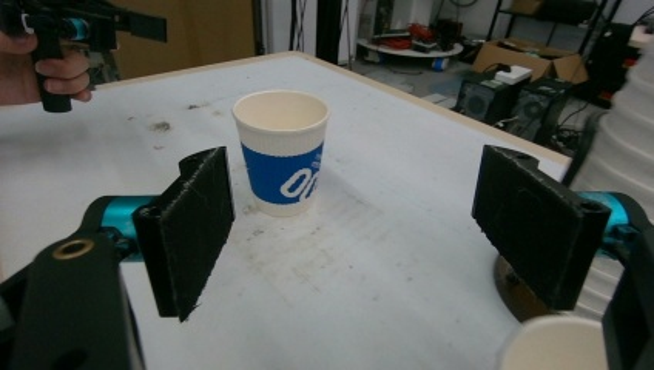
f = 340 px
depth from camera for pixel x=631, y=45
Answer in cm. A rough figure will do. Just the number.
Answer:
225
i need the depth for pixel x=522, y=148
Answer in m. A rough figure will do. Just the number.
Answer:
0.43
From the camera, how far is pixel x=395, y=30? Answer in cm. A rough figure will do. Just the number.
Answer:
297
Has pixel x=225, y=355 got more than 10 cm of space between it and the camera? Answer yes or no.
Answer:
yes
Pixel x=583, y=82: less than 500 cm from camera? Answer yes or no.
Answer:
yes
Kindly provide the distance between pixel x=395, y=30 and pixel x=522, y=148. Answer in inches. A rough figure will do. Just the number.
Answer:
114
